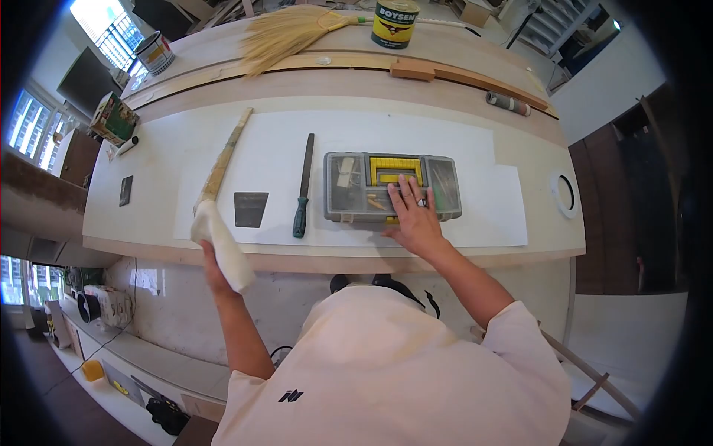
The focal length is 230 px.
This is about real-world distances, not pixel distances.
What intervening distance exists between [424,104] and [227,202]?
2.298 feet

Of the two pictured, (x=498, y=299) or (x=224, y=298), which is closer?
(x=498, y=299)

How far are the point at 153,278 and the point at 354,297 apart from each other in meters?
1.77

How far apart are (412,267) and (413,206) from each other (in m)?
0.21

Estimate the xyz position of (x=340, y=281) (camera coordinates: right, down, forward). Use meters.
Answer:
(-0.046, 0.334, 1.337)

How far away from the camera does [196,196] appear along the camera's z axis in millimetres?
565

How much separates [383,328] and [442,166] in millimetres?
394

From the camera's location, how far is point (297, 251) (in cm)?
57.6

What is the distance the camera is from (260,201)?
0.59 metres

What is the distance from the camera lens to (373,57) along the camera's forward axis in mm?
678

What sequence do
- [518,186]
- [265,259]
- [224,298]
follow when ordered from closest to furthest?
[224,298] < [265,259] < [518,186]

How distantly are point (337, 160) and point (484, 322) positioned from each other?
1.470ft

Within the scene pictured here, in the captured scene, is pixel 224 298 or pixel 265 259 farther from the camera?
pixel 265 259

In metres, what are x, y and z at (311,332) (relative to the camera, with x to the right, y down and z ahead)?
(-0.058, 0.172, 0.335)

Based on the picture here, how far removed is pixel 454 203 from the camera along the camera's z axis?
49.5 cm

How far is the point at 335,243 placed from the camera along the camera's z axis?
22.96 inches

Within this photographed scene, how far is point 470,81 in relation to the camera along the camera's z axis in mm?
663

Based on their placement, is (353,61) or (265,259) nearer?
(265,259)

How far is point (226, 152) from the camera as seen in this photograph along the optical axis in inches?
23.52

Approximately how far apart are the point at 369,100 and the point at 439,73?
0.31 meters

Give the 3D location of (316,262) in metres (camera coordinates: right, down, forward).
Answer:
(-0.083, 0.098, 0.593)

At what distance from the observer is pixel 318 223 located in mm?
591

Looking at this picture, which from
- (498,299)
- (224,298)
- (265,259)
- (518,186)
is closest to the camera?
(498,299)
